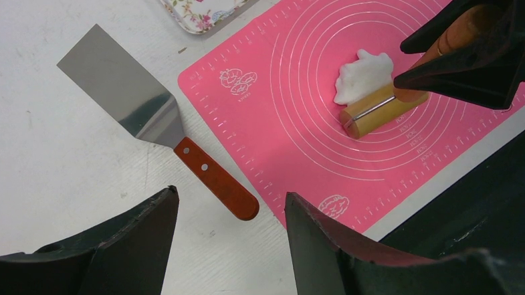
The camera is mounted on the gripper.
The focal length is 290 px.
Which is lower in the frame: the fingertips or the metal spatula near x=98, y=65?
The fingertips
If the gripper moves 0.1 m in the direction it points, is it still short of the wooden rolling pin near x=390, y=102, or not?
Yes
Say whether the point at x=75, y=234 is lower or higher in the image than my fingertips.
Lower
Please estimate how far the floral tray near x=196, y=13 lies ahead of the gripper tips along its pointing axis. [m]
0.287 m
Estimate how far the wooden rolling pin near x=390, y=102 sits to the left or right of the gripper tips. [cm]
Right by 17.3 cm
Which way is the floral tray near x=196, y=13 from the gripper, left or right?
Left
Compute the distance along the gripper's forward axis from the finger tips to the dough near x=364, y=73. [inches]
8.9 in
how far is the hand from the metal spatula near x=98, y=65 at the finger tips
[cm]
29.8 cm
